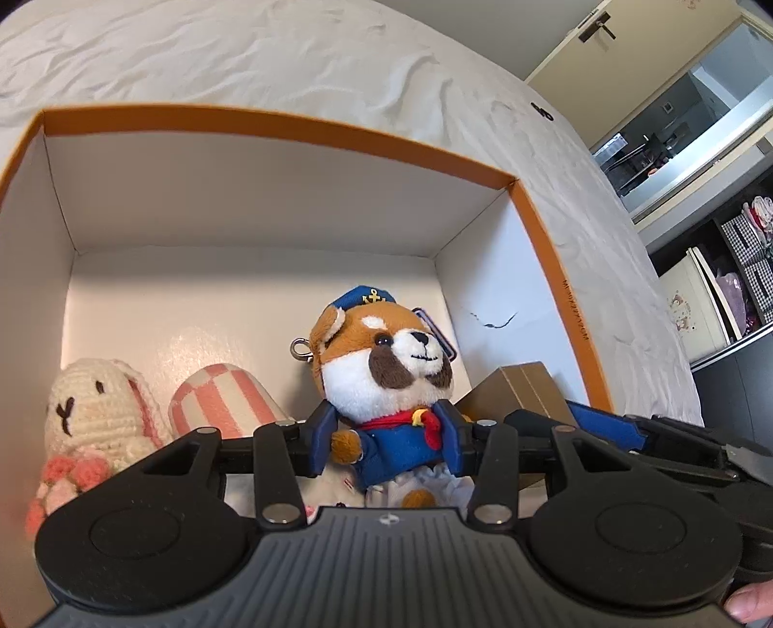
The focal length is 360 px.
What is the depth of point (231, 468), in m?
0.09
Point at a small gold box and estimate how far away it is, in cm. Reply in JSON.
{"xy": [524, 392], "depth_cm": 16.5}
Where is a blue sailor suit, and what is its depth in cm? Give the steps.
Pixel: (397, 452)
Endpoints: (386, 416), (405, 471)
Span in pixels = √((405 - 386)² + (471 - 416)²) = 58 px
Actual span ≈ 2.2 cm
Distance from the camera = focal length × actual span / span in pixels = 360 × 2.2 / 58 = 13.7 cm
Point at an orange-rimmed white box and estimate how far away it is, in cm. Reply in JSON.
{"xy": [290, 123], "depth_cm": 15.1}
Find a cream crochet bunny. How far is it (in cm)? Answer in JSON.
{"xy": [97, 411], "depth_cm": 10.9}
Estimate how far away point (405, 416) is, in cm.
13.5
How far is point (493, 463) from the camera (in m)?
0.08
